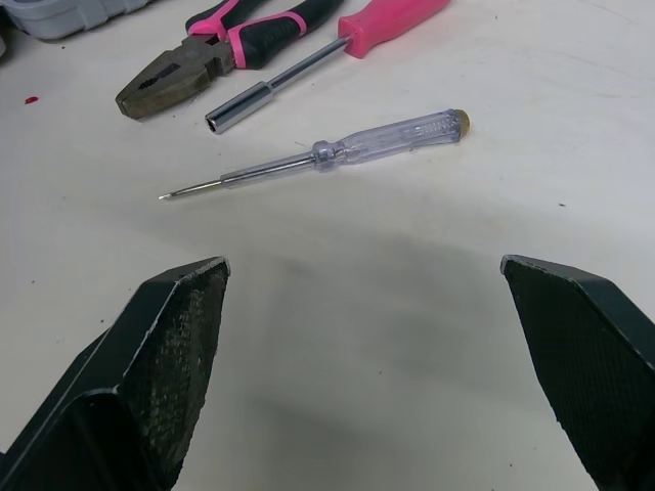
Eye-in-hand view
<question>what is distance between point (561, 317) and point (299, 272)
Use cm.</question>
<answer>About 8.0 cm.</answer>
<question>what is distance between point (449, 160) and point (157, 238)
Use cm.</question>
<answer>About 11.7 cm.</answer>
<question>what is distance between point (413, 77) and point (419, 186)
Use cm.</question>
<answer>About 6.8 cm.</answer>
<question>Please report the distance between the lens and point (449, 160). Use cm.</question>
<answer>About 16.2 cm.</answer>
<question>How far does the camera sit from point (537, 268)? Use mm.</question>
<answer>About 85 mm.</answer>
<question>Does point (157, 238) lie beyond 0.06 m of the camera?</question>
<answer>Yes.</answer>
